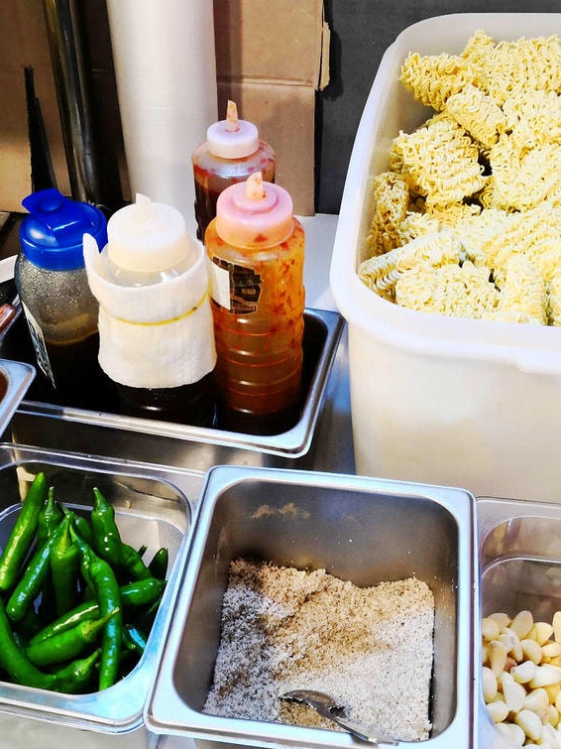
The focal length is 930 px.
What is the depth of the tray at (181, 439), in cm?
76.0
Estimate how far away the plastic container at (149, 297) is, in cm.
72.1
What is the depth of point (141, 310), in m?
0.679
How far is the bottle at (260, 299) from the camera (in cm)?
70.5
